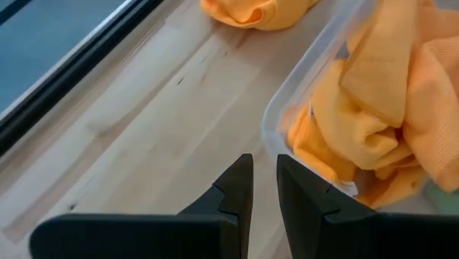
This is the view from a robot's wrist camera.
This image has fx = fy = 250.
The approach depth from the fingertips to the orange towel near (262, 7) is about 23.5cm.
